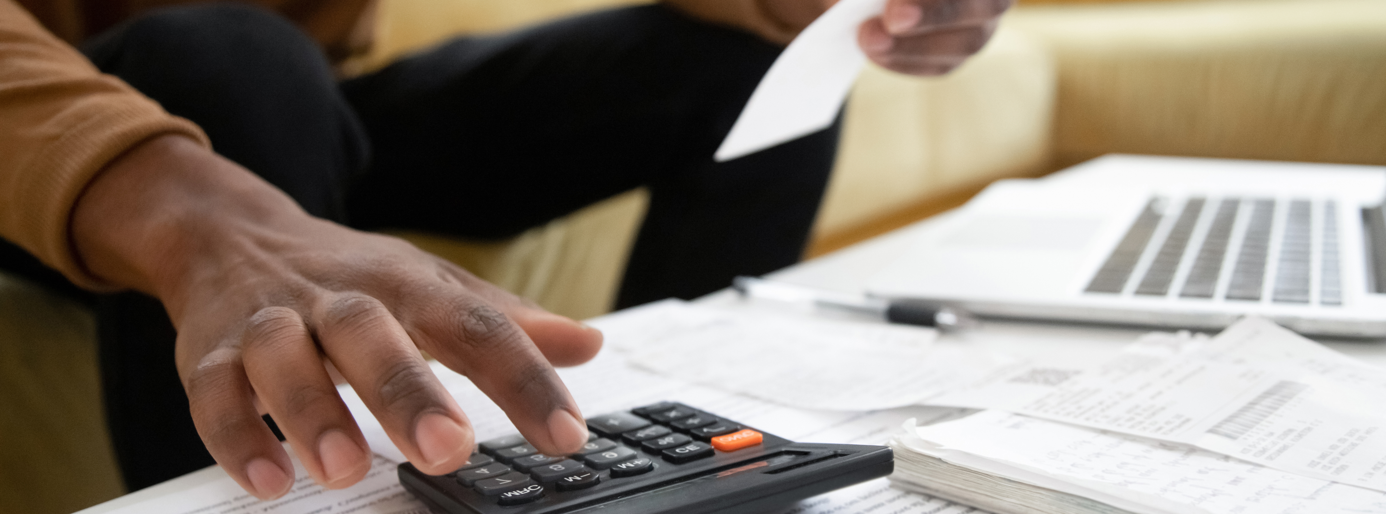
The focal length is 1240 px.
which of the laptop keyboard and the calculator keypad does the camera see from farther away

The laptop keyboard.

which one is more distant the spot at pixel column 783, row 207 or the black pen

The spot at pixel column 783, row 207.

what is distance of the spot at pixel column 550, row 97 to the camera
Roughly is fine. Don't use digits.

Thirty-five inches.

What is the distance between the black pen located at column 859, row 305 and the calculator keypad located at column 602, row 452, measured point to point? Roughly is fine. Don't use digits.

Ten inches.

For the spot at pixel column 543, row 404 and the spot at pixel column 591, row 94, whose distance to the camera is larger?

The spot at pixel column 591, row 94.

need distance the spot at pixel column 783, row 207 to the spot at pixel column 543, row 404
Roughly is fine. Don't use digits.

Twenty-two inches.

